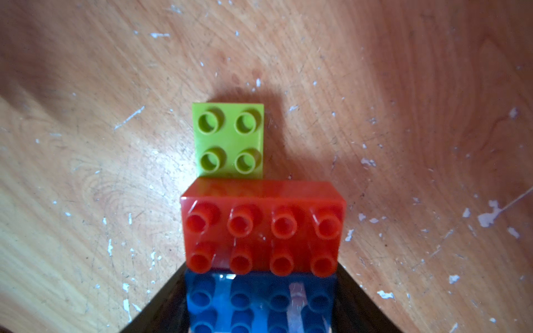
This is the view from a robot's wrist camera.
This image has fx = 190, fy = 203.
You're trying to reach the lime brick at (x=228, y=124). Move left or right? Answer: Left.
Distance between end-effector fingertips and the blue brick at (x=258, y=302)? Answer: 2 cm.
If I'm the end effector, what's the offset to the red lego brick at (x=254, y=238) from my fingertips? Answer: Left: 0 cm; up: 3 cm; back: 1 cm.
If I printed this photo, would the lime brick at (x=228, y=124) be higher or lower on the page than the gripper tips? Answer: Higher.
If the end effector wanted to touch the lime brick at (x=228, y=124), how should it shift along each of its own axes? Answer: Left: 1 cm; up: 7 cm; forward: 2 cm.
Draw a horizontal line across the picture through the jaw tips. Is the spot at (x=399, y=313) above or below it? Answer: Below.
